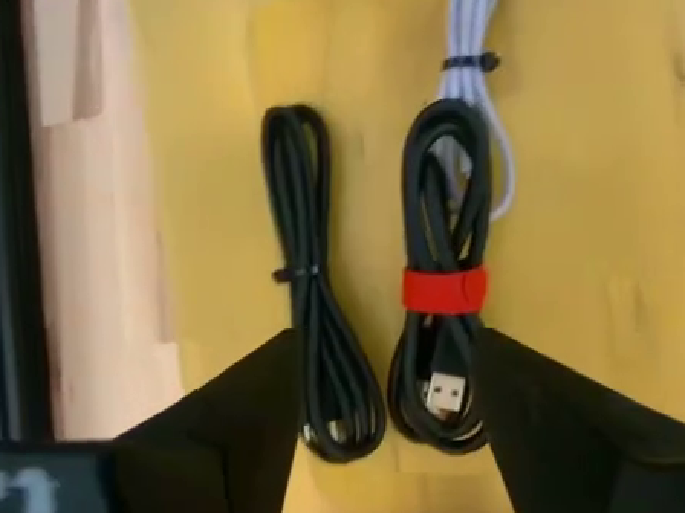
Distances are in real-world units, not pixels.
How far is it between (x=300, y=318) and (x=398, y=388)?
0.151 feet

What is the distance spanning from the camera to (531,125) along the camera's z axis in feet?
0.610

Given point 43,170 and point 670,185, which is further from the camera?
point 43,170

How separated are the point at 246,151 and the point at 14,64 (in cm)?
14.9

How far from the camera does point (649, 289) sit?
17.4 cm

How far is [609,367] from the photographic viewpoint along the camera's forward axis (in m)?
0.178

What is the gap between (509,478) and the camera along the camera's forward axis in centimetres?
8.8

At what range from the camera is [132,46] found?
24.2 cm

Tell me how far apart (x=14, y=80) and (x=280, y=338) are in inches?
9.98

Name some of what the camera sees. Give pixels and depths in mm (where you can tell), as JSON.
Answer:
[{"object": "white cable", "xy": [476, 92]}, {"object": "red strap", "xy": [444, 292], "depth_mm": 158}]

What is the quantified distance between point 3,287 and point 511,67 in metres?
0.263

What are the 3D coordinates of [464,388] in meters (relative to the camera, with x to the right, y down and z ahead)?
(0.042, 0.046, 0.169)

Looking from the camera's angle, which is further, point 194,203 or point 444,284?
point 194,203

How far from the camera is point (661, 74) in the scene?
172 millimetres

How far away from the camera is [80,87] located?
25.3cm

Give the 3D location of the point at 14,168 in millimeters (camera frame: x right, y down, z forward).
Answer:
(-172, -46, 260)

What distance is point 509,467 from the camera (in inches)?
3.43

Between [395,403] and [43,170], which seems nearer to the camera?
[395,403]
